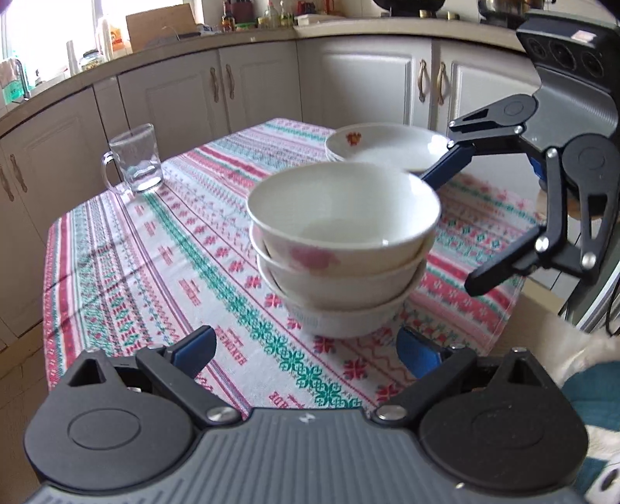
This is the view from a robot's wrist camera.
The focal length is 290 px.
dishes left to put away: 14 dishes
how far apart the spot at pixel column 156, row 35 and the striped tablecloth located at column 217, row 267
About 1387 millimetres.
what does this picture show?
a kitchen table with dishes on it, seen from a gripper camera, with another gripper reaching in from the right.
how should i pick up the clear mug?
gently, by its handle
depth check: the striped tablecloth located at column 217, row 267 beyond the spot at pixel column 340, row 382?
yes
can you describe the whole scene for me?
a table with a patterned cloth holds a stack of white bowls, a clear glass mug and white dishware near a second gripper. behind it are pale kitchen cabinets with a countertop holding bottles, a cutting board and cookware. the gripper in front has dark fingers with blue tips.
Which has the larger distance to the camera, the spot at pixel column 226, row 235 or the spot at pixel column 533, row 258?
The farther one is the spot at pixel column 226, row 235.
What's the camera depth reading for the spot at pixel column 156, row 35?
Maybe 902 millimetres.
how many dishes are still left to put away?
14 dishes
